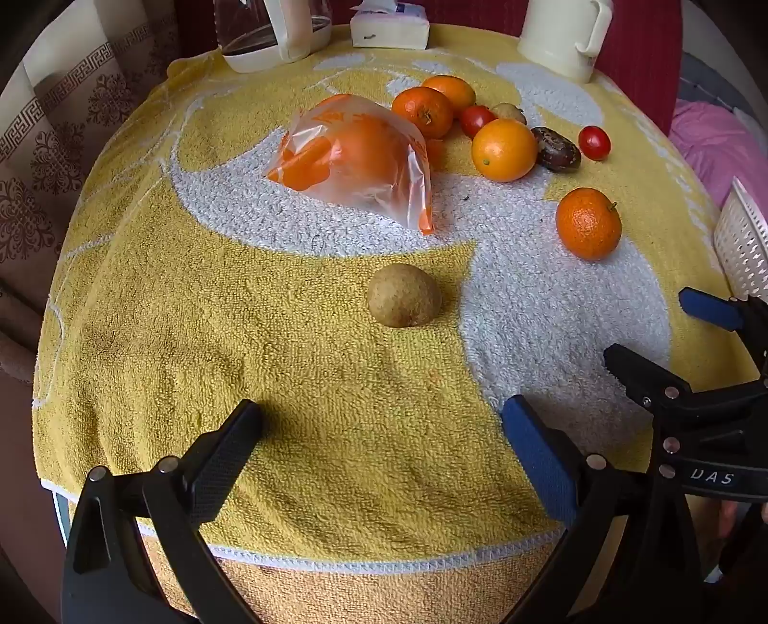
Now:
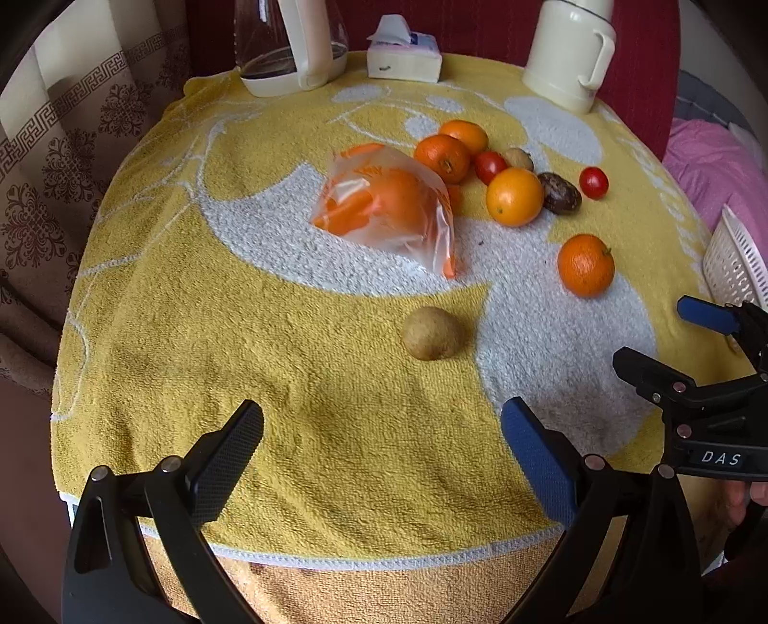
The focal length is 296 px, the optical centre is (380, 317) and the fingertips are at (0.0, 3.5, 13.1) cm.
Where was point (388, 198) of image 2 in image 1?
[351, 146]
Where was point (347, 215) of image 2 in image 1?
[304, 166]
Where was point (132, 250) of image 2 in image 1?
[107, 230]
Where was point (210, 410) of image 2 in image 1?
[165, 386]
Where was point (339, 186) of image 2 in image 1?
[296, 135]
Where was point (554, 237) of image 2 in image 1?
[551, 195]
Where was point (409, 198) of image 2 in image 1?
[375, 145]
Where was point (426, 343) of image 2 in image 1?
[393, 306]
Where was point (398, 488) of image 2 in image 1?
[362, 481]
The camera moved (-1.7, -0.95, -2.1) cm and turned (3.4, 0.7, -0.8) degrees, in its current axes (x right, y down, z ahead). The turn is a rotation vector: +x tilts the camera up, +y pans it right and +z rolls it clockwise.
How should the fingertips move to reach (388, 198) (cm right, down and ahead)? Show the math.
In image 1: (351, 146)
Lens distortion: too large to triangulate
Depth by eye ≈ 13.1 cm
Right of the camera ≈ 0.3 cm
Down from the camera ≈ -5.5 cm
Offset = (right, down, depth) - fingertips = (0.3, -5.5, 13.1) - (0.0, 3.5, 13.1) = (0.3, -9.0, 0.0) cm
Would closing now pinch that exact spot? no
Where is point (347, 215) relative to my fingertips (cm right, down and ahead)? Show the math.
In image 1: (304, 166)
Lens distortion: too large to triangulate
Depth by eye ≈ 13.3 cm
Right of the camera ≈ -1.6 cm
Down from the camera ≈ -4.8 cm
Offset = (right, down, depth) - fingertips = (-1.6, -4.8, 13.3) - (0.0, 3.5, 13.1) = (-1.6, -8.3, 0.2) cm
Would closing now pinch that exact spot? no
